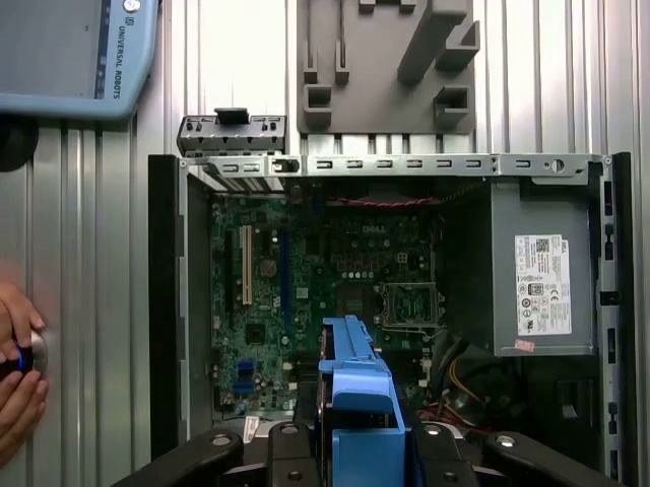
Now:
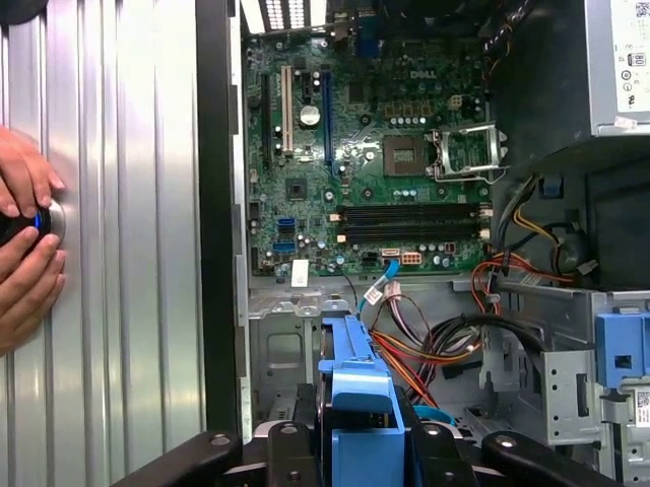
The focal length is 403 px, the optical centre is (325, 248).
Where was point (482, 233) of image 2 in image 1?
[420, 383]
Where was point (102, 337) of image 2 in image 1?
[78, 458]
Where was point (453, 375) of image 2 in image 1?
out of view
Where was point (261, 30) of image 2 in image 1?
[223, 189]
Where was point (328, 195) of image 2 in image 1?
[284, 339]
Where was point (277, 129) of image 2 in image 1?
[238, 278]
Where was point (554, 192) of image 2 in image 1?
hidden
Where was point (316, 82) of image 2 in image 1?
[274, 239]
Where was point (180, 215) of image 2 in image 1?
hidden
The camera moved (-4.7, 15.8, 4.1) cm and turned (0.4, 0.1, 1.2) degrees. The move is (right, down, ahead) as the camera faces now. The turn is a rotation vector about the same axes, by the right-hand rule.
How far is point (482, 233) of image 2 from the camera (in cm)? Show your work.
Match in image 1: (420, 383)
Lens distortion: small
Without the rotation = (420, 383) rotated by (-0.4, -0.1, -1.2) degrees = (422, 384)
Shift in y = 384 - 233 = 151 px
Pixels from centre = 384 - 248 = 136 px
Depth = (focal length * move down - pixels from centre * move ahead) / shift = (403 * 15.8 - 136 * 4.1) / 151 = (6367.4 - 557.6) / 151 = 5809.8 / 151 = 38.5 cm
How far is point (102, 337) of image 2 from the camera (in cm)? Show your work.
Match in image 1: (78, 458)
Lens distortion: small
Without the rotation = (78, 458) rotated by (-0.4, -0.1, -1.2) degrees = (81, 467)
Shift in y = 467 - 337 = 130 px
Pixels from centre = 467 - 248 = 219 px
Depth = (focal length * move down - pixels from centre * move ahead) / shift = (403 * 15.8 - 219 * 4.1) / 130 = (6367.4 - 897.9) / 130 = 5469.5 / 130 = 42.1 cm
